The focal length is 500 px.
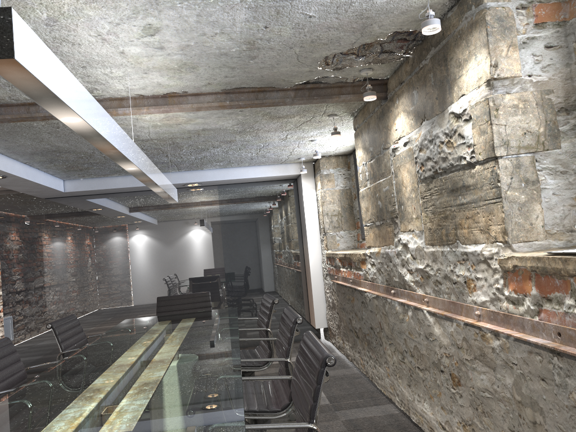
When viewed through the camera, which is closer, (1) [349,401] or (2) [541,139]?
(2) [541,139]

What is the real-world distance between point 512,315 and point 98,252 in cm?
518

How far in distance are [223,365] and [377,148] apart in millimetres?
1922

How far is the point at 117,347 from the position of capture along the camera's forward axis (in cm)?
276

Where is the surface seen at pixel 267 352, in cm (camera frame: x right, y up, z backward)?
(-14, -92, -336)

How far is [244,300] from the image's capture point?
20.0 ft

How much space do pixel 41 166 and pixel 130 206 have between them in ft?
4.72

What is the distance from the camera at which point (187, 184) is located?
5.88 meters

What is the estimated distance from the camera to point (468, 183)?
2.16m

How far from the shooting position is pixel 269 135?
170 inches

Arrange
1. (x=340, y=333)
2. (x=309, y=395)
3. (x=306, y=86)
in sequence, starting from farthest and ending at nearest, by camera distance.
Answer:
(x=340, y=333)
(x=306, y=86)
(x=309, y=395)

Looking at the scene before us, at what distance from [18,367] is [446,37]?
2686mm

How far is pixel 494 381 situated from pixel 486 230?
63cm

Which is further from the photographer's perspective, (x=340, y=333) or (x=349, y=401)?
(x=340, y=333)

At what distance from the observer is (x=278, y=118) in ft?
12.5

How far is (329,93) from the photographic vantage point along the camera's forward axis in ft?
10.3

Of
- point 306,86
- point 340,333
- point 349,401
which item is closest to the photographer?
point 306,86

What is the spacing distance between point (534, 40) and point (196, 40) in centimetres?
142

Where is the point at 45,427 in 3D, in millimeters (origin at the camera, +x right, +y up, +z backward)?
(-720, -630, -1483)

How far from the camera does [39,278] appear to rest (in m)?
5.89

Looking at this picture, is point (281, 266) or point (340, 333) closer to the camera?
point (340, 333)

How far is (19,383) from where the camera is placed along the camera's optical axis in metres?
2.59

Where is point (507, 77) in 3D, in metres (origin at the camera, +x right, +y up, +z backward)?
(0.85, 0.53, -1.92)
